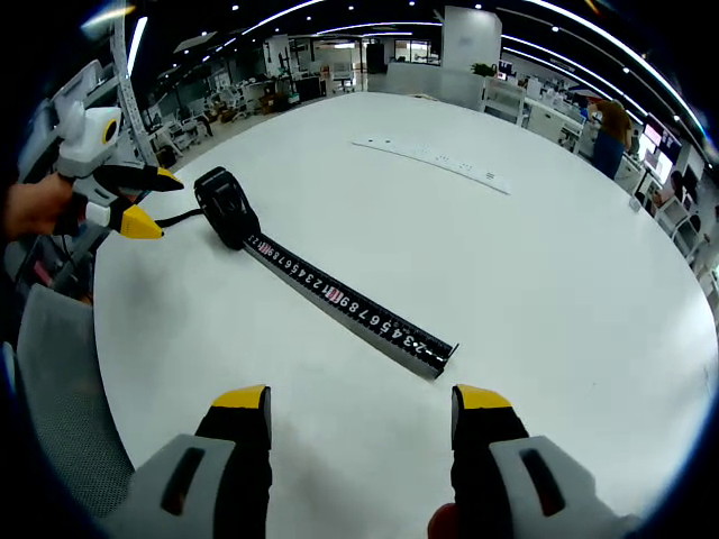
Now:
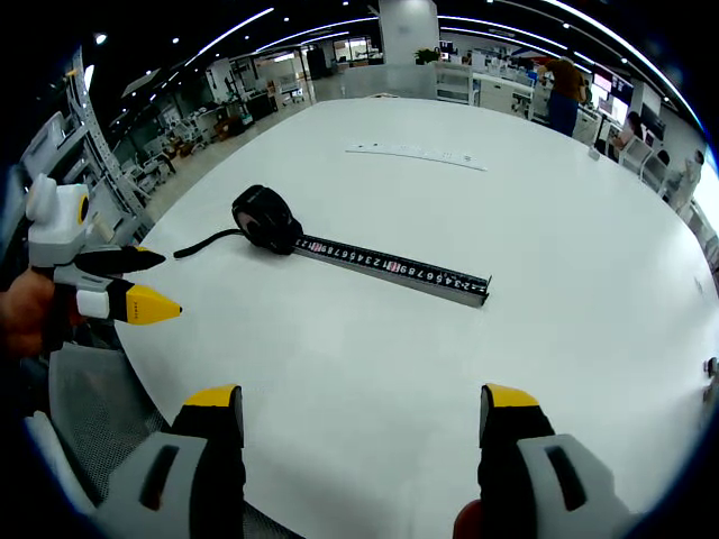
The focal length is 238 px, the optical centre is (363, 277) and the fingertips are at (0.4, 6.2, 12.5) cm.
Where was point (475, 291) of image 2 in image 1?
[430, 360]
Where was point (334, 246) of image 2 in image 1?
[281, 252]
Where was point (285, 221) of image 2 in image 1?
[236, 212]
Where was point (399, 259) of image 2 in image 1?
[343, 288]
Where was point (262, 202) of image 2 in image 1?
[214, 187]
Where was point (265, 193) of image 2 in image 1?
[222, 177]
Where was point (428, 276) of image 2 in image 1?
[372, 320]
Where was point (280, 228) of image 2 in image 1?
[228, 218]
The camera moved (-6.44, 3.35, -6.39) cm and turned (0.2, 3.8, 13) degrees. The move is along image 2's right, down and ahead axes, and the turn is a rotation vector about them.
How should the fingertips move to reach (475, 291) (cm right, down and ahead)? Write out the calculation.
In image 1: (430, 360)
Lens distortion: small
Corrected for the turn = (430, 360) rotated by (-0.2, -3.8, -13) degrees = (430, 344)
Shift in y = 344 − 291 = 53 px
Pixels from centre = 344 − 277 = 67 px
Depth = (focal length × move down − pixels from centre × move ahead) ÷ shift = (238 × 3.35 − 67 × (-6.39)) ÷ 53 = (797.3 − (-428.13)) ÷ 53 = 1225.43 ÷ 53 = 23.1 cm
Right of the camera ≈ 11.8 cm
Down from the camera ≈ 1.5 cm
From the fingertips = (right, down, depth) − fingertips = (11.8, 1.5, 23.1) − (0.4, 6.2, 12.5) = (11.4, -4.7, 10.6) cm
Between the fingers? no
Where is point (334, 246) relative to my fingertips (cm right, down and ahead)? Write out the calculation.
In image 1: (281, 252)
Lens distortion: small
Corrected for the turn = (281, 252) rotated by (-0.2, -3.8, -13) degrees = (259, 274)
Shift in x = 259 − 334 = -75 px
Pixels from centre = 259 − 363 = -104 px
Depth = (focal length × move right − pixels from centre × move ahead) ÷ shift = (238 × (-6.44) − (-104) × (-6.39)) ÷ (-75) = (-1532.72 − 664.56) ÷ (-75) = -2197.28 ÷ (-75) = 29.3 cm
Right of the camera = (x − centre x) × depth ÷ focal length = (334 − 363) × 29.3 ÷ 238 = -3.6 cm
Down from the camera = (y − centre y) × depth ÷ focal length = (246 − 277) × 29.3 ÷ 238 = -3.8 cm
From the fingertips = (right, down, depth) − fingertips = (-3.6, -3.8, 29.3) − (0.4, 6.2, 12.5) = (-4.0, -10.0, 16.8) cm
Between the fingers? no
